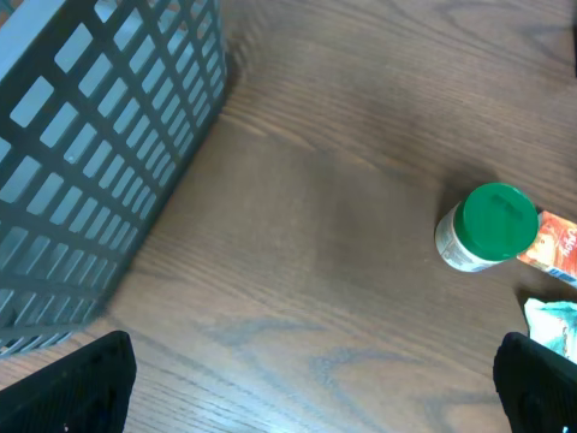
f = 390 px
Operator: The surface at (313,401) nearer to the lens than the surface at (534,82)?
Robot: Yes.
Operator: Based on this photo, what's the distance between the surface at (167,181) and the surface at (116,285)?
Robot: Roughly 11.5 centimetres.
Operator: What's the as-the-crow-flies distance from the surface at (204,386) to the surface at (504,195)?
Robot: Roughly 32.5 centimetres.
Operator: When you look at this photo, can you tell me which of the two, the surface at (504,195) or the surface at (116,285), is positioned farther away from the camera that took it?
Robot: The surface at (116,285).
Operator: From the camera, how far is the surface at (204,386)?
Robot: Roughly 37.4 centimetres.
